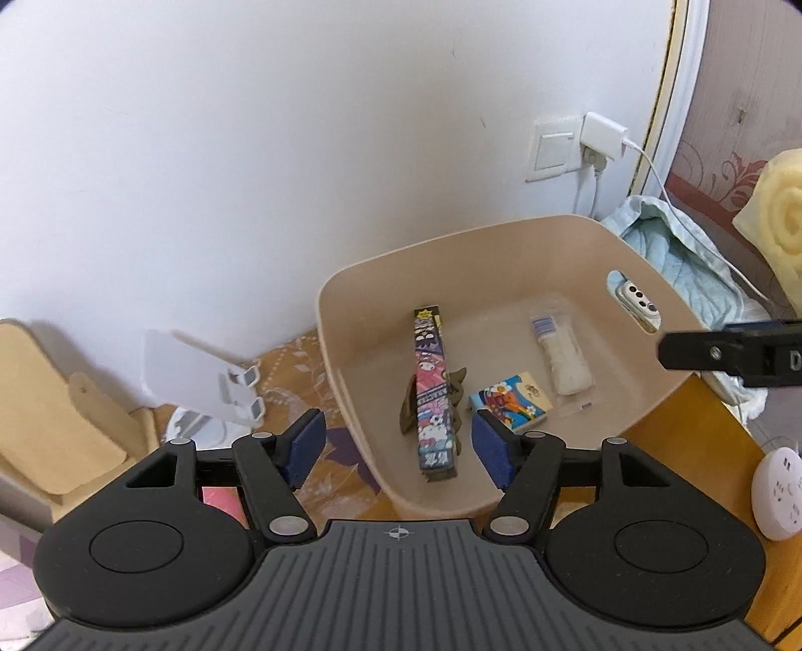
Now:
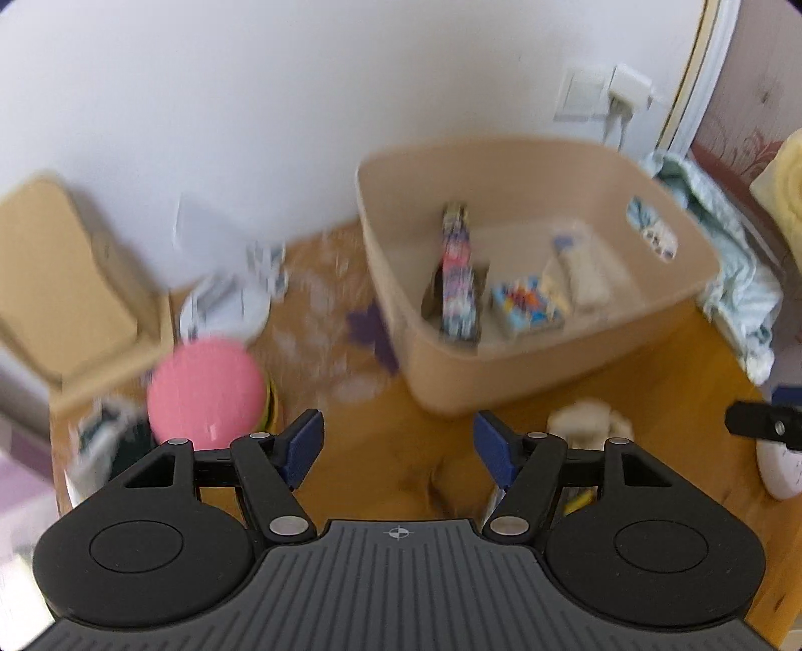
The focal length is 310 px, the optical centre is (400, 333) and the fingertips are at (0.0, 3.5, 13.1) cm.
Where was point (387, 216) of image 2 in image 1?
[353, 337]
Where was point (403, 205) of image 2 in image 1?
[370, 321]
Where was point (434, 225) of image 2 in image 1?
[406, 333]
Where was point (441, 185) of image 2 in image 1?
[410, 290]
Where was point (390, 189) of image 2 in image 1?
[354, 307]
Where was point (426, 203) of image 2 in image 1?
[395, 313]
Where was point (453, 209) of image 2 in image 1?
[424, 316]
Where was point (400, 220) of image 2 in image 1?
[368, 336]
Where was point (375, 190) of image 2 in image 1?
[338, 312]
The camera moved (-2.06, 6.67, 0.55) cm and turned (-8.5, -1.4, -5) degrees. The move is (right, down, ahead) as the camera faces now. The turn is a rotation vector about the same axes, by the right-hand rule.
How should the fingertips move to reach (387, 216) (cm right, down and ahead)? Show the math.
Match in image 1: (353, 337)
Lens distortion: too large to triangulate
Depth ≈ 29.2 cm
Right of the camera ≈ -1.2 cm
Down from the camera ≈ -11.7 cm
From the fingertips = (right, down, depth) - fingertips = (-1.2, -11.7, 29.2) - (0.0, 3.5, 13.1) = (-1.2, -15.2, 16.1) cm
Is that point where the fingertips would close? no
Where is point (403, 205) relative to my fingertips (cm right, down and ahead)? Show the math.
Match in image 1: (370, 321)
Lens distortion: too large to triangulate
Depth ≈ 28.9 cm
Right of the camera ≈ 0.4 cm
Down from the camera ≈ -12.7 cm
From the fingertips = (right, down, depth) - fingertips = (0.4, -12.7, 28.9) - (0.0, 3.5, 13.1) = (0.4, -16.2, 15.8) cm
Is that point where the fingertips would close? no
